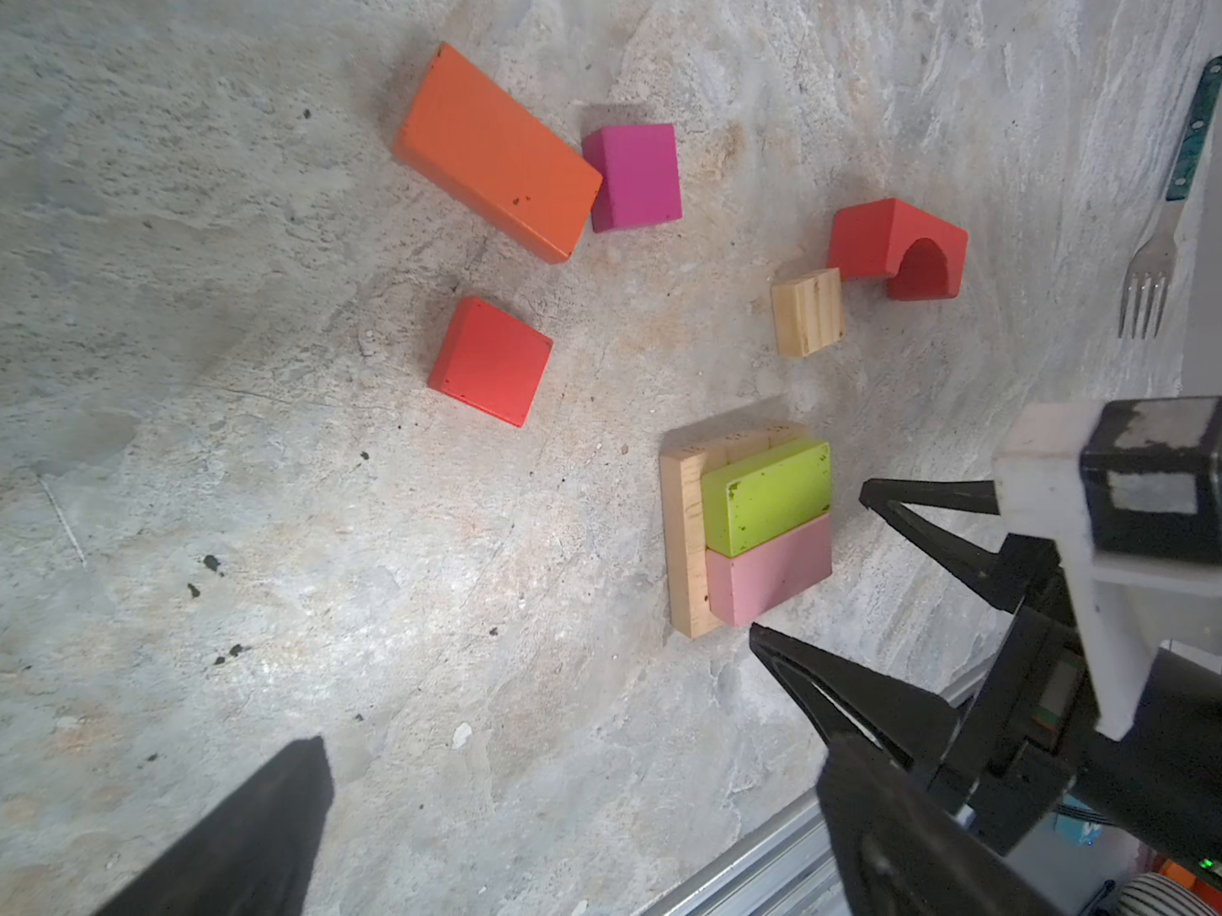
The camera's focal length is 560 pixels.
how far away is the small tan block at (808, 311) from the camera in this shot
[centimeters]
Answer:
24.6
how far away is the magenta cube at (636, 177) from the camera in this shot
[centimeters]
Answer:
19.3
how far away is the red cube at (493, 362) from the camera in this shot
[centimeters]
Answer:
17.8
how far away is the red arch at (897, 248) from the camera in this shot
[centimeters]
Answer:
24.5
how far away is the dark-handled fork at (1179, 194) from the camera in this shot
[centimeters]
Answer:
43.6
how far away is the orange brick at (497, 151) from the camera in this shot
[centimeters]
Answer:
16.8
